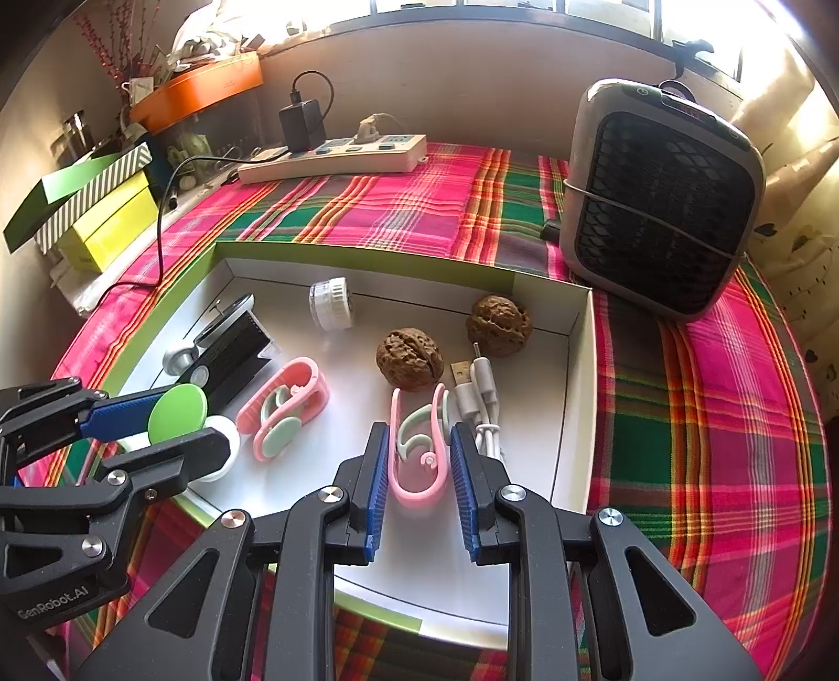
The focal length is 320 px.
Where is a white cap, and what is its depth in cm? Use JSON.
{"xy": [329, 303], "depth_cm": 15.2}
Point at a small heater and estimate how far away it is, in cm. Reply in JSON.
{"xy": [661, 205], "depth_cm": 11.5}
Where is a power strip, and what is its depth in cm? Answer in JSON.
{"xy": [336, 157], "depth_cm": 30.6}
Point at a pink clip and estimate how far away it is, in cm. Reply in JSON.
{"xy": [420, 451], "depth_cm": 11.4}
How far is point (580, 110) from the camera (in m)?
0.120
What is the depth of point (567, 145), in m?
0.344
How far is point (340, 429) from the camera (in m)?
0.137
